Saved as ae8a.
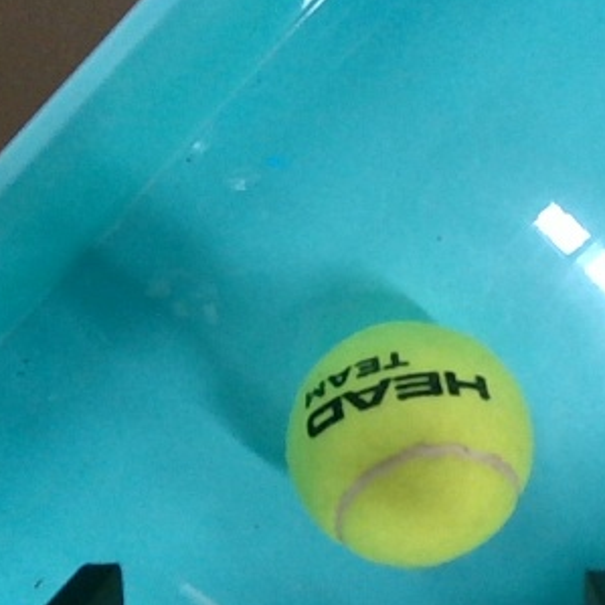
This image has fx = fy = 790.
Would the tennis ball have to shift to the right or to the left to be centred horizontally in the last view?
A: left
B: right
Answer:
A
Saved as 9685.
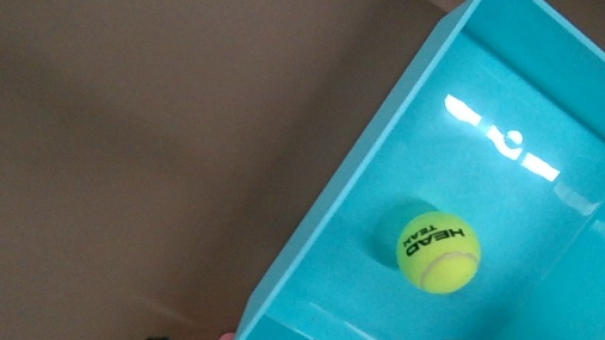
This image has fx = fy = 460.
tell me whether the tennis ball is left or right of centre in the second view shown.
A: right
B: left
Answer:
A
